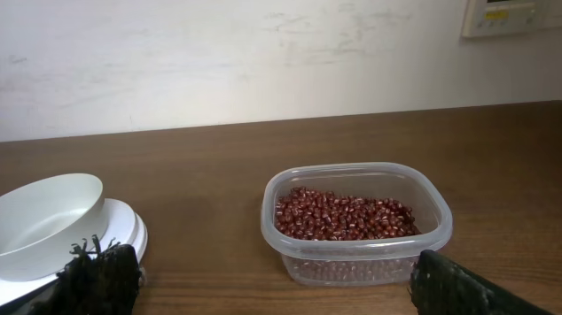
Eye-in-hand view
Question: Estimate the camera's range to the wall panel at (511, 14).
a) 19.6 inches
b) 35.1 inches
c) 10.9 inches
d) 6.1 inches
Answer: a

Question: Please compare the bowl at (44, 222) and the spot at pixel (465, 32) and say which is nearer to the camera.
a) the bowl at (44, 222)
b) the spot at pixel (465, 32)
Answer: a

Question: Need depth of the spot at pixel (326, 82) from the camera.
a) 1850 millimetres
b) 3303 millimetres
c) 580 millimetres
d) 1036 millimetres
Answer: c

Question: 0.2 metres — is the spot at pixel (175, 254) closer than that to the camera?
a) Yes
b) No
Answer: b

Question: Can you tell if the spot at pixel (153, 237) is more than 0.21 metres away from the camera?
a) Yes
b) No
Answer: a

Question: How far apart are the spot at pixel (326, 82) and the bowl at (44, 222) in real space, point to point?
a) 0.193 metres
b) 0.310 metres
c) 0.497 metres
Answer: c

